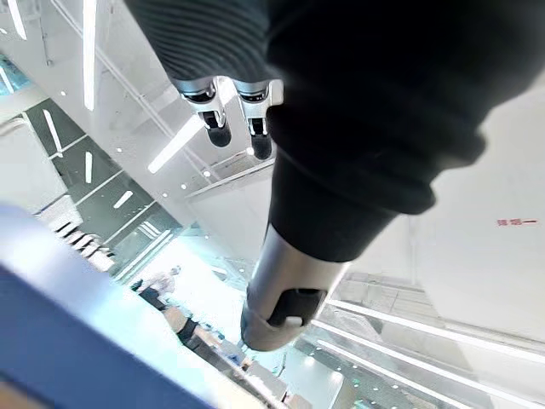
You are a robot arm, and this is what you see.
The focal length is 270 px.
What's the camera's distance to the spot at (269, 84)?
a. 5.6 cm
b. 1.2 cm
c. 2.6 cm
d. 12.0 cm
d.

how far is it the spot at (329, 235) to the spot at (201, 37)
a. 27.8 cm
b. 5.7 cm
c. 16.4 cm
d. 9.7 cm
b.

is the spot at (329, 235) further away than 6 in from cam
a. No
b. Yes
a.

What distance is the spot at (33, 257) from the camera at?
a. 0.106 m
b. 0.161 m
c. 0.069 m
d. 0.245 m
d.

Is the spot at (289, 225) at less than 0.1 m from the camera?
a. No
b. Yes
b.

